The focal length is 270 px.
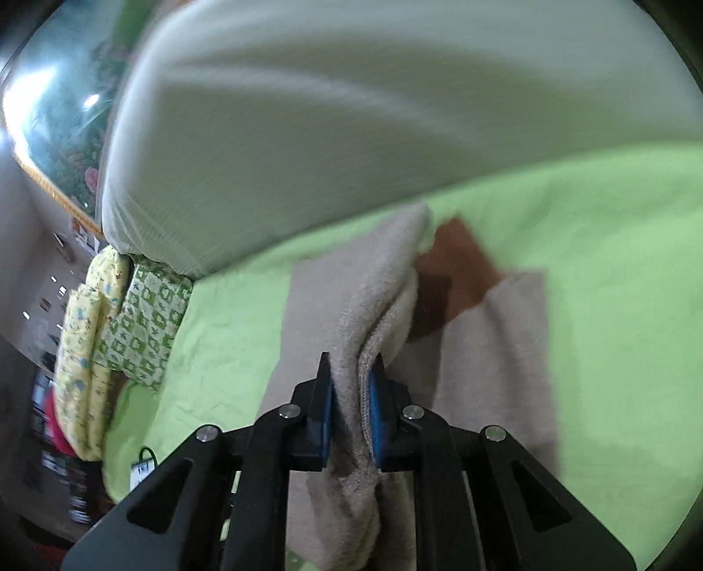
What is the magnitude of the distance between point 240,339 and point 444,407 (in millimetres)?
346

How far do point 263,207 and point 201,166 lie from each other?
0.108 m

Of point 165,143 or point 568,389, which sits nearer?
point 568,389

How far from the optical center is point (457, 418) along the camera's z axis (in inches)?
6.81

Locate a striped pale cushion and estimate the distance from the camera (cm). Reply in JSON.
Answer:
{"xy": [352, 110], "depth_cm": 21.7}

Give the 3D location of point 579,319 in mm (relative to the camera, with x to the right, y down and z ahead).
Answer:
(170, 24, 150)

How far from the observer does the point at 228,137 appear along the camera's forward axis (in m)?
0.256

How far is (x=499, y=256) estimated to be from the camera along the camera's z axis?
21.9cm

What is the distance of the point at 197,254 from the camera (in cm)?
49.6

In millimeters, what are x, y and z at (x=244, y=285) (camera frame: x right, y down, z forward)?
(-190, -5, 459)

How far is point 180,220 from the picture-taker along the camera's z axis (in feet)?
1.316

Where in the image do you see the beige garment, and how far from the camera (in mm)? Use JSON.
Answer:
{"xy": [374, 308], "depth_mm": 125}

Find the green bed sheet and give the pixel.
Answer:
(615, 264)

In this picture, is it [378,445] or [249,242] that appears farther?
[249,242]

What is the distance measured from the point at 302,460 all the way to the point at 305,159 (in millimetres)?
286

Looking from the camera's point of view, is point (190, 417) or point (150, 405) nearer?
point (190, 417)

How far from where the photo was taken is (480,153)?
0.227m

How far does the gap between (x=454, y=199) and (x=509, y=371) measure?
17.8cm

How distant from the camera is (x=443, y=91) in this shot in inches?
7.15

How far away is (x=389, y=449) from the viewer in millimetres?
69
